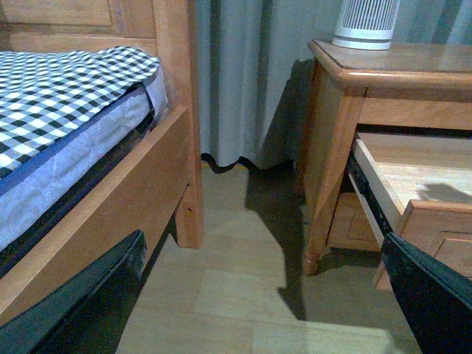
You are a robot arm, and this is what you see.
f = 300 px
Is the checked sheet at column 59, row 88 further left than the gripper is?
yes

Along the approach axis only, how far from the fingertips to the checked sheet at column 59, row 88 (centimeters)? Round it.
24cm from the fingertips.

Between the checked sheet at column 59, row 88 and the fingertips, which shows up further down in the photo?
The fingertips are further down in the photo.

